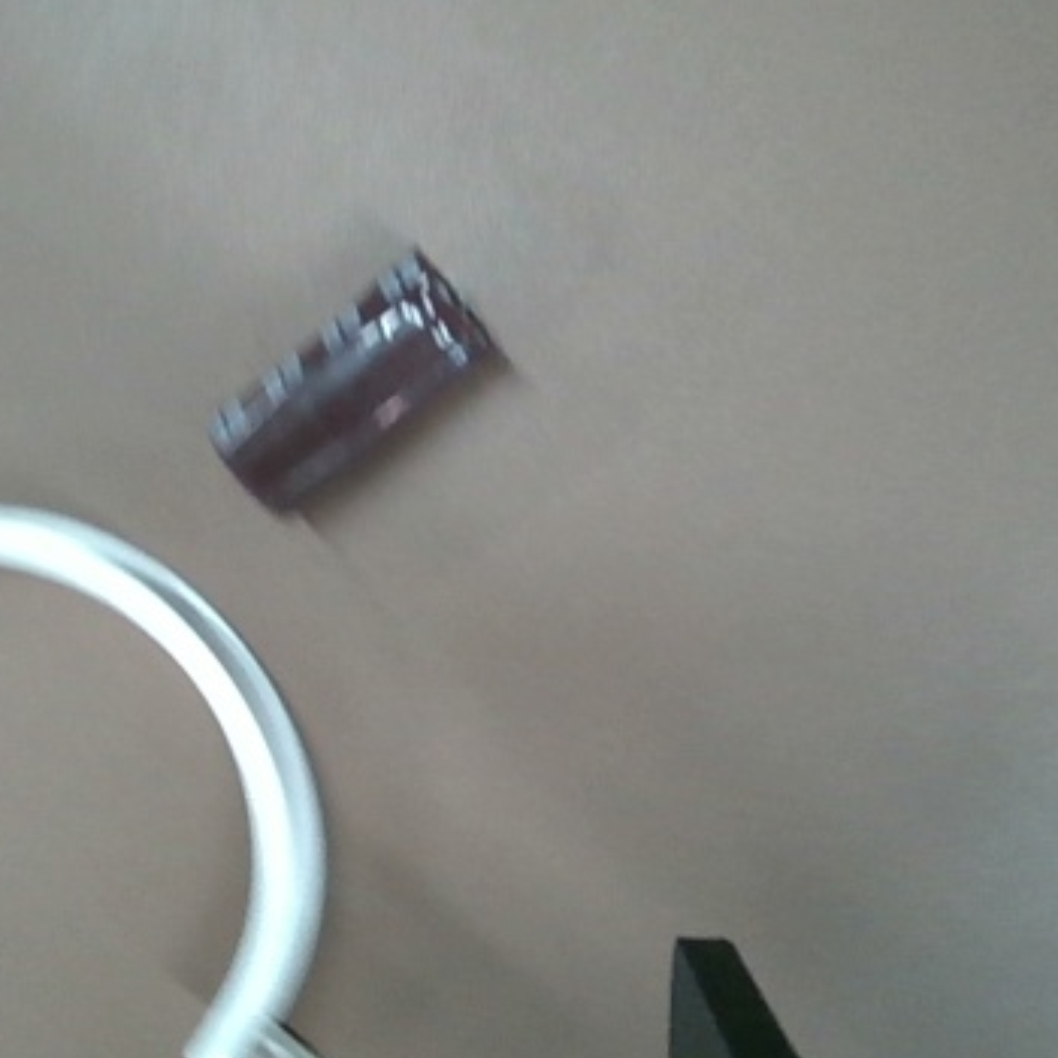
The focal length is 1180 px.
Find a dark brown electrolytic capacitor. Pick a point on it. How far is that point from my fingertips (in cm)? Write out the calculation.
Where the fingertips would meet: at (326, 999), depth ~ 16.4 cm
Dark brown electrolytic capacitor: at (379, 361), depth ~ 25.3 cm
Forward = object depth - fingertip depth = 25.3 - 16.4 = 8.9 cm
Right of the fingertips ~ 0.6 cm
Down from the fingertips ~ -10.4 cm
Total distance = sqrt(forward**2 + right**2 + down**2) = sqrt(8.9**2 + 0.6**2 + (-10.4)**2) = 13.7 cm
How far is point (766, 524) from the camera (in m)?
0.27
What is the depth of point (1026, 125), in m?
0.25
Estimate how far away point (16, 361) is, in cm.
29.0
